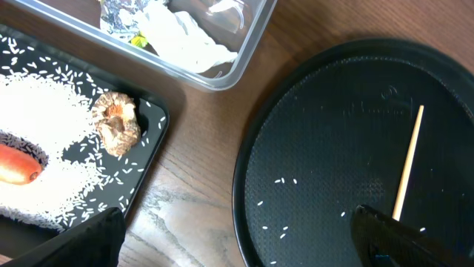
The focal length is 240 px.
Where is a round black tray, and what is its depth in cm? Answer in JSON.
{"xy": [326, 139], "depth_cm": 28.6}
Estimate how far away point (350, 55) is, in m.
0.286
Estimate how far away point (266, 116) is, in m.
0.275
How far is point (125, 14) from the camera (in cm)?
24.4
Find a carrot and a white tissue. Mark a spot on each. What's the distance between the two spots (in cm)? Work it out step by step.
Carrot: at (20, 167), depth ≈ 22.8 cm
White tissue: at (187, 48), depth ≈ 24.5 cm
Gap in the image plane ≈ 19.7 cm
Depth gap = 24.5 - 22.8 = 1.7 cm
Distance = sqrt(gap in the image plane^2 + depth gap^2) = sqrt(19.7^2 + 1.7^2) = 19.8 cm
